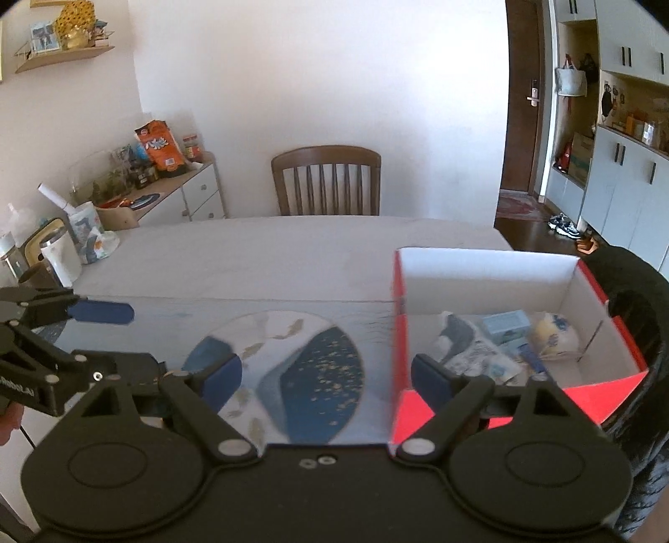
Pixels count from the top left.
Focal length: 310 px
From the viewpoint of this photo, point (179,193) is 41 inches away.
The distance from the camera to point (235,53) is 38 inches.
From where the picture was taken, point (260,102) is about 44 inches away.
